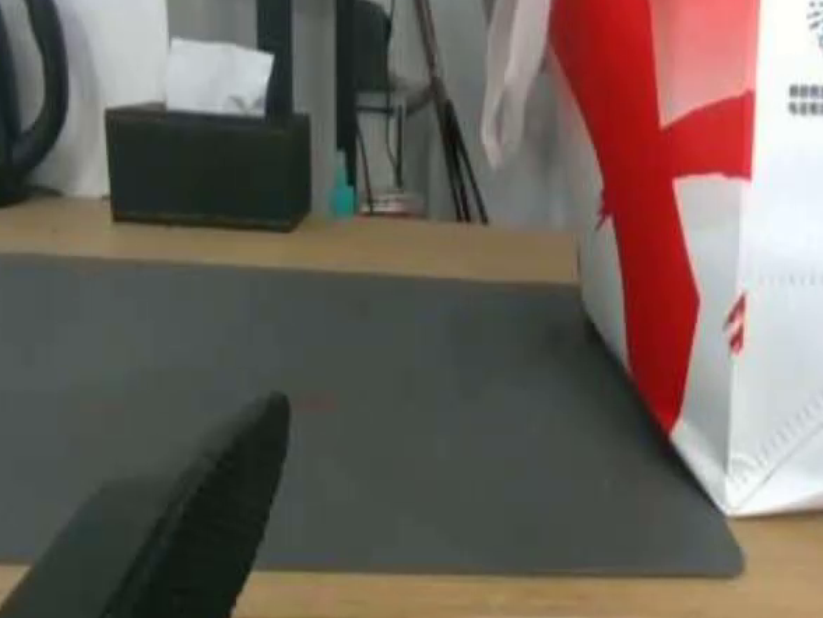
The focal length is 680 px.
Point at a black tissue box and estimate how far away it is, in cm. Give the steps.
Position in the image: (185, 168)
Endpoints: (108, 160), (308, 173)
Span in the image = sqrt((308 - 108)**2 + (173 - 160)**2) = 200 px
Real span ~ 21.5 cm
Distance from the camera = focal length * real span / span in the image = 680 * 21.5 / 200 = 73.1 cm
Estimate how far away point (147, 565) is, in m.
0.074
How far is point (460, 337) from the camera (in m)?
0.534
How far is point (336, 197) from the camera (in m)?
1.202
